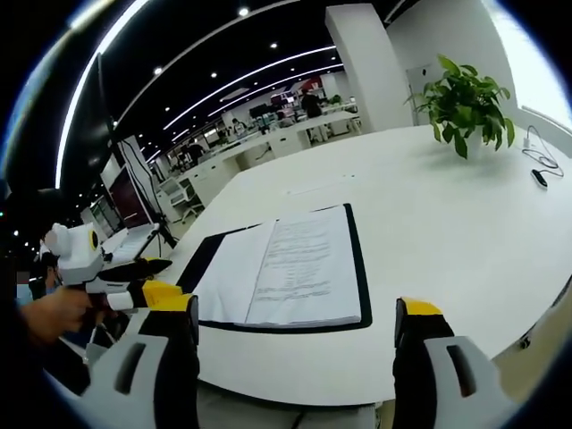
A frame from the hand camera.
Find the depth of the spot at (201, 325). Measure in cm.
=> 30.2 cm or so.
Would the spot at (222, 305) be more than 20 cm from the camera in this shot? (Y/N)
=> Y
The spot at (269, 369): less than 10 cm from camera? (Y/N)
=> N
